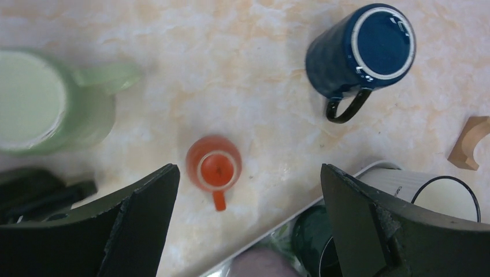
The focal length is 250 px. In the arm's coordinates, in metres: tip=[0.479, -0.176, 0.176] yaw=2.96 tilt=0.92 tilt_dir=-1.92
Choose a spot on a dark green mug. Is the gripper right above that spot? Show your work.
Dark green mug: pixel (312, 240)
Where the gripper would land: (227, 161)
Gap right in the image ≈ 0.085 m
Gap up in the image ≈ -0.081 m
Image right, in the arm's axes = (cos(yaw), sin(yaw)) = (cos(2.96), sin(2.96)) = (-0.984, 0.181)
Image up, in the arm's axes = (-sin(yaw), cos(yaw)) = (-0.181, -0.984)
Move = gap right × image right + gap up × image up = 0.085 × (-0.984, 0.181) + (-0.081) × (-0.181, -0.984) = (-0.069, 0.095) m
New position = tip + move = (0.479, -0.176) + (-0.069, 0.095) = (0.410, -0.081) m
Distance to move = √((-0.069)² + 0.095²) = 0.117 m
Lined up (within 0.02 m)? 0.117 ≥ 0.02, so no
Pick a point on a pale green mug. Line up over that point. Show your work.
Pale green mug: pixel (56, 97)
Where the gripper would land: (227, 161)
Gap right in the image ≈ -0.133 m
Gap up in the image ≈ 0.050 m
Image right, in the arm's axes = (cos(yaw), sin(yaw)) = (cos(2.96), sin(2.96)) = (-0.984, 0.181)
Image up, in the arm's axes = (-sin(yaw), cos(yaw)) = (-0.181, -0.984)
Move = gap right × image right + gap up × image up = -0.133 × (-0.984, 0.181) + 0.050 × (-0.181, -0.984) = (0.122, -0.073) m
New position = tip + move = (0.479, -0.176) + (0.122, -0.073) = (0.601, -0.249) m
Distance to move = √(0.122² + (-0.073)²) = 0.142 m
Lined up to begin with (within 0.02 m)? 0.142 ≥ 0.02, so no
